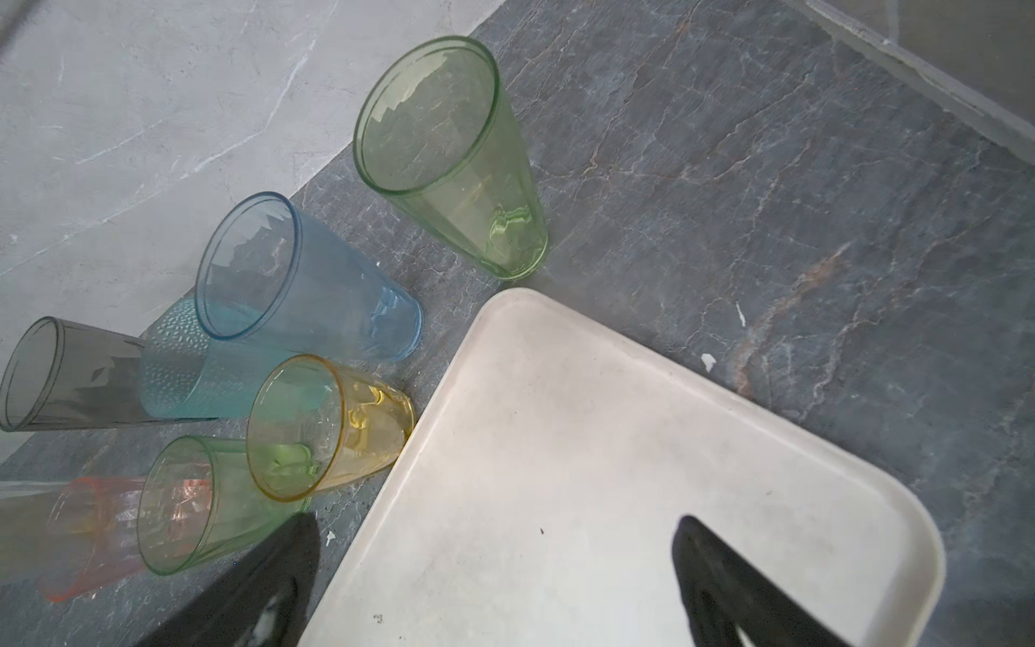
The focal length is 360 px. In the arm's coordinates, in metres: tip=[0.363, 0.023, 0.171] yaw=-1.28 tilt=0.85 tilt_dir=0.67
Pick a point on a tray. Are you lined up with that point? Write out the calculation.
Tray: pixel (573, 441)
Where the gripper would land if lowered straight down: (594, 484)
Gap right in the picture ≈ -0.012 m
Gap up in the picture ≈ 0.025 m
Picture right, in the arm's axes = (cos(yaw), sin(yaw)) = (cos(-1.28), sin(-1.28)) = (0.287, -0.958)
Picture up, in the arm's axes = (-sin(yaw), cos(yaw)) = (0.958, 0.287)
Move = gap right × picture right + gap up × picture up = -0.012 × (0.287, -0.958) + 0.025 × (0.958, 0.287) = (0.021, 0.019) m
New position = tip + move = (0.363, 0.023) + (0.021, 0.019) = (0.384, 0.042) m
Distance to move = √(0.021² + 0.019²) = 0.028 m
Lined up (within 0.02 m)? 0.028 ≥ 0.02, so no
